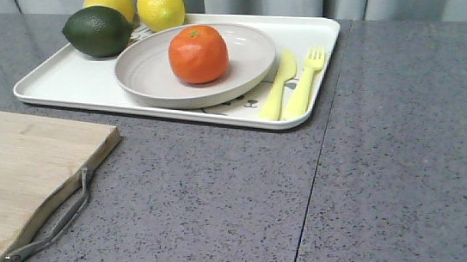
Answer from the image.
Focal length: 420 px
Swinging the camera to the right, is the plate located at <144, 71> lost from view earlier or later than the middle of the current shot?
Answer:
earlier
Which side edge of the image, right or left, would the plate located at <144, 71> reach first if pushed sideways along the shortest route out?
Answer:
left
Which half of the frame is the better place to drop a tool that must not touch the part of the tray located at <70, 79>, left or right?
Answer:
right
